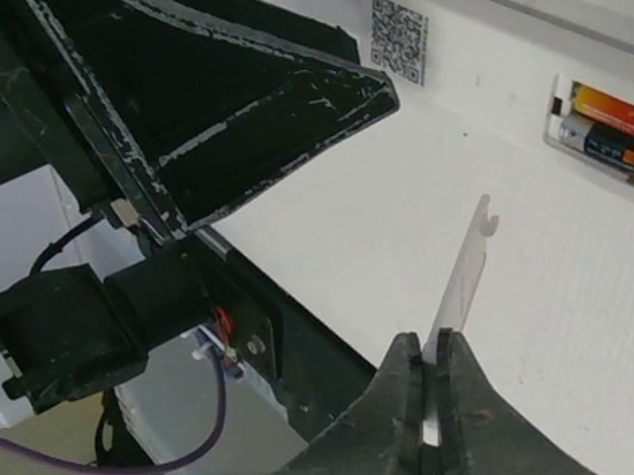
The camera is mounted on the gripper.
Query: Depth reading at pixel (99, 52)? (in cm)
Result: 20.7 centimetres
Query: Which one's nearer, pixel (511, 33) or pixel (317, 430)?
Result: pixel (511, 33)
Query: Work out which of pixel (273, 161) and pixel (278, 432) is closer to the camera.
Result: pixel (273, 161)
Query: Depth of pixel (381, 174) from the viewer? (in cm)
Result: 32.9 centimetres
Query: In this image, is pixel (188, 290) over 100 centimetres away from the camera?
Result: nope
Query: how far apart pixel (317, 430) and pixel (278, 432)
(in cm)
Result: 7.2 centimetres
